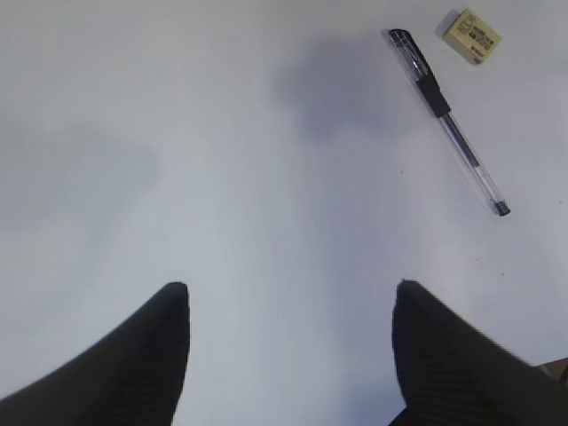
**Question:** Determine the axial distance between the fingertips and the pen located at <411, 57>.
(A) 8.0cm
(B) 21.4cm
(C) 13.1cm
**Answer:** (B)

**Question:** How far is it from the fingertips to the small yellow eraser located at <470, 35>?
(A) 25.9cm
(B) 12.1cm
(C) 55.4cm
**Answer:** (A)

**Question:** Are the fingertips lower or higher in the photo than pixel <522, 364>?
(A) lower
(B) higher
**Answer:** (B)

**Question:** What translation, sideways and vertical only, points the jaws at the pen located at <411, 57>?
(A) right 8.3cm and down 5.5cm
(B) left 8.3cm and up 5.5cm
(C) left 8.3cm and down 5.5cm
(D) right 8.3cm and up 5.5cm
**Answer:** (D)

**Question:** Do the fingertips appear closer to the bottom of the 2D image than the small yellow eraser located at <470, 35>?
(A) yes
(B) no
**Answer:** (A)

